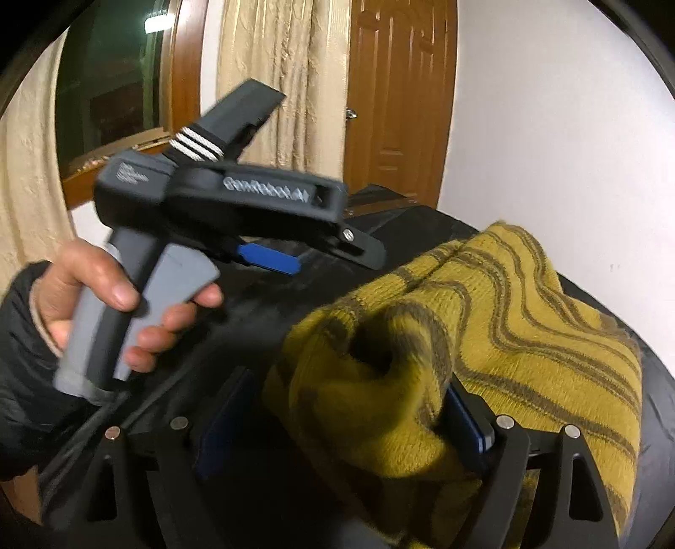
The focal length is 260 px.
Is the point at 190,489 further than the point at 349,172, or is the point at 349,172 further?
the point at 349,172

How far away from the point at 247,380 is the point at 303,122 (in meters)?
0.909

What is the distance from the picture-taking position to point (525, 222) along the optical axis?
1.160 metres

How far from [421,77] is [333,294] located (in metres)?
1.466

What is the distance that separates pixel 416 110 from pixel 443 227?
1.208 meters

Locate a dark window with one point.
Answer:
[110, 85]

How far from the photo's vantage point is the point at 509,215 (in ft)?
4.029

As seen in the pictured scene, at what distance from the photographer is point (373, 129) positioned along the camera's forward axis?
106.0 cm

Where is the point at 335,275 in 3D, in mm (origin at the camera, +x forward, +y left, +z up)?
(238, 6, 18)

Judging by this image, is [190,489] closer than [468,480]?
Yes

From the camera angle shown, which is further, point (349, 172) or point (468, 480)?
point (349, 172)

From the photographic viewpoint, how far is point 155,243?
103 mm

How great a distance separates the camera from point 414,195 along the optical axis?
146.9cm

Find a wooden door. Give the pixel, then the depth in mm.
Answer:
(401,97), 1021 mm

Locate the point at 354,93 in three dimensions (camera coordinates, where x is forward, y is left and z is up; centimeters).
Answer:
(89.2, -5.2, 88.2)

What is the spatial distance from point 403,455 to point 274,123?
915 millimetres

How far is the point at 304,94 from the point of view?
68.9cm

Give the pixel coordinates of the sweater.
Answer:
(380, 380)

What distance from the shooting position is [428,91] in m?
1.065

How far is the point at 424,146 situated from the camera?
4.217ft
